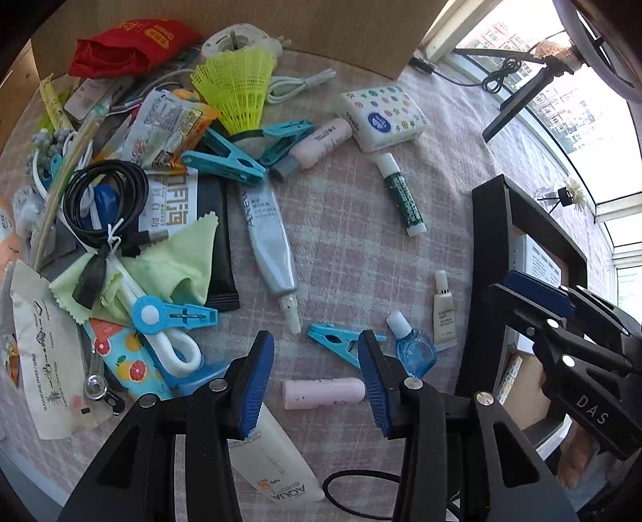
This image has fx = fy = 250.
> Between the spot at pixel 354,376 and the spot at pixel 149,354, how far is it (metres)? Digits only.
0.131
> How far is the spot at pixel 149,354 from where the picture was taken (metres)? Digits only.
0.110
> Estimate the distance that separates the spot at pixel 241,329 and the spot at pixel 316,332. (Unit: metres) Digits only.
0.046
> please estimate depth for the spot at pixel 241,329
(Unit: metres) Digits only.
0.140
> Next, the distance between the spot at pixel 269,161 and the spot at pixel 310,151. (Unit: metres) Digits only.
0.029
